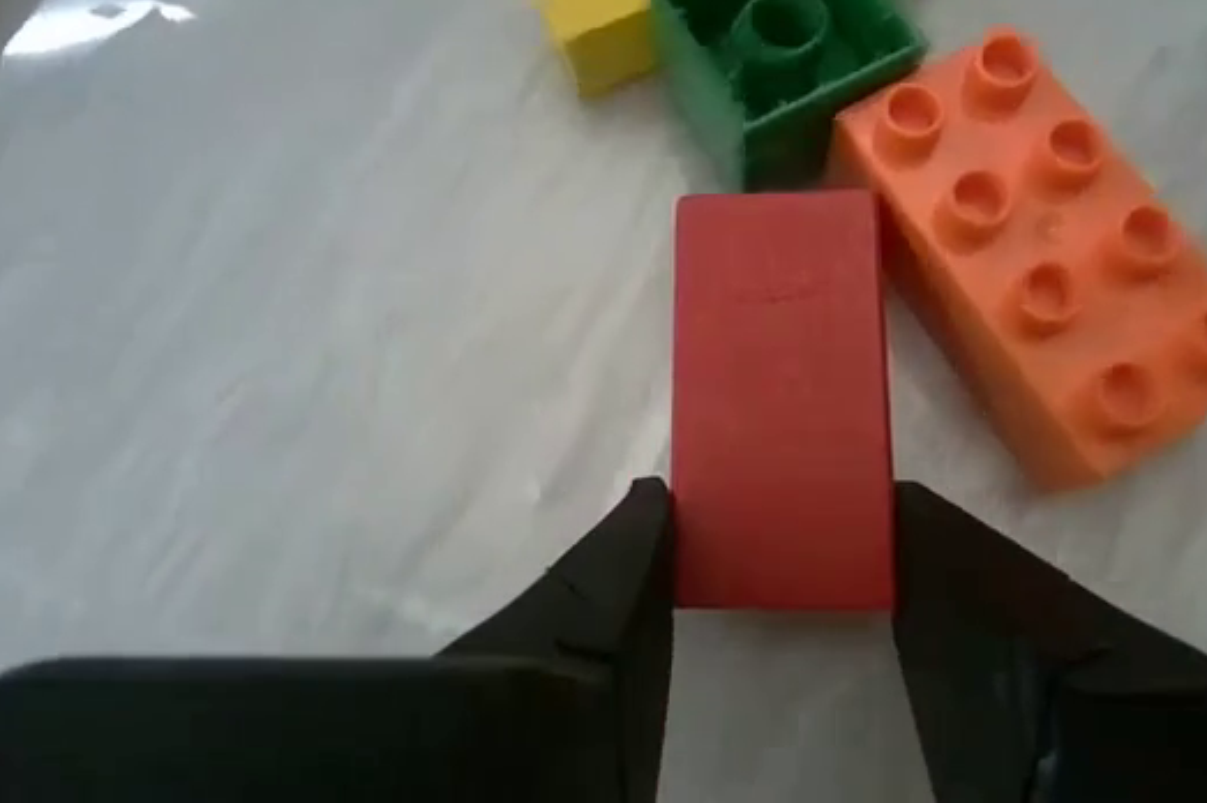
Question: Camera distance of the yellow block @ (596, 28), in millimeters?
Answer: Roughly 123 millimeters from the viewpoint.

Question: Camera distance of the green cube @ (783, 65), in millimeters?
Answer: Roughly 113 millimeters from the viewpoint.

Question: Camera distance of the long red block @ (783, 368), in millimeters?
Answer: Roughly 104 millimeters from the viewpoint.

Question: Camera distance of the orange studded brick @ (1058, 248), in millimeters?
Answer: Roughly 102 millimeters from the viewpoint.

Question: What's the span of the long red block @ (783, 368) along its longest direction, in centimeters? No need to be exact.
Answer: Somewhere around 6 centimeters.

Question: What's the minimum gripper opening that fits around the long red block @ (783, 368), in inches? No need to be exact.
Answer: Maybe 1 inch.

